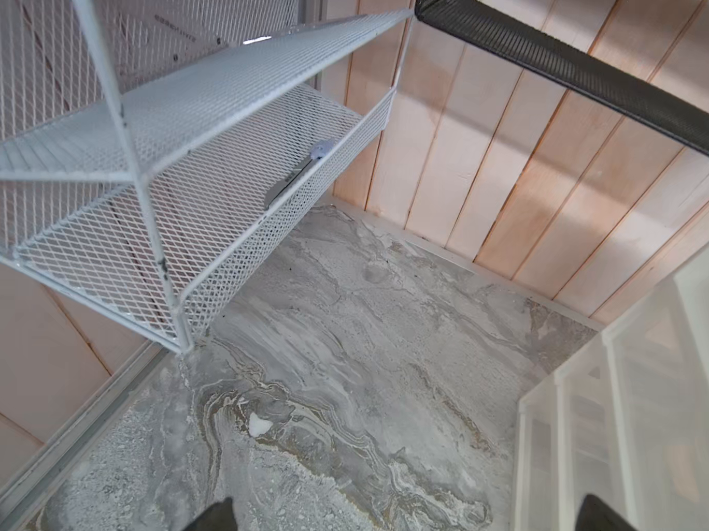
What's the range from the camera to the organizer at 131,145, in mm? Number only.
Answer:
102
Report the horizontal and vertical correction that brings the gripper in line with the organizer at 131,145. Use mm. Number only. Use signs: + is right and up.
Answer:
(-80, 84)
